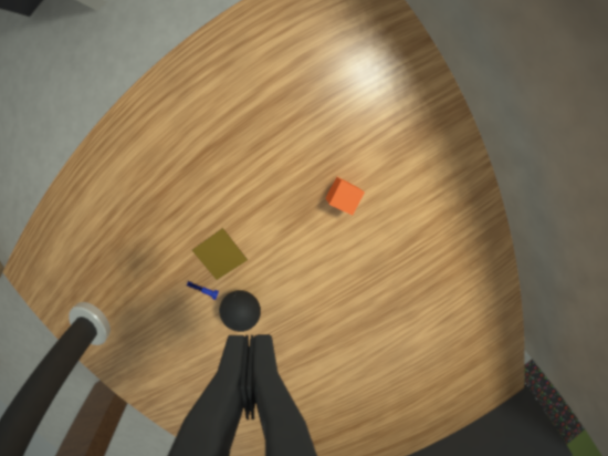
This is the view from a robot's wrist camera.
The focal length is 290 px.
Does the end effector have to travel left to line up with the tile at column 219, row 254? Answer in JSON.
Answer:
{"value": true}
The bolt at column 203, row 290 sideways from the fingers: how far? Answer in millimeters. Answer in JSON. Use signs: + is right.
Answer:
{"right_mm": -92}
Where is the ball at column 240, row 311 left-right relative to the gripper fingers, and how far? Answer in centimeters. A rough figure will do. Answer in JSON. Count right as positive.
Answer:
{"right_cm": -3}
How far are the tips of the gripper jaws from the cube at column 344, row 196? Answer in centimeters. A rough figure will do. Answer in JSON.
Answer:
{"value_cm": 26}
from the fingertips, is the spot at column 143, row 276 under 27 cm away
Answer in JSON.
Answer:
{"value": false}
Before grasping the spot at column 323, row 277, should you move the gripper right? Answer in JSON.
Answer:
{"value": true}
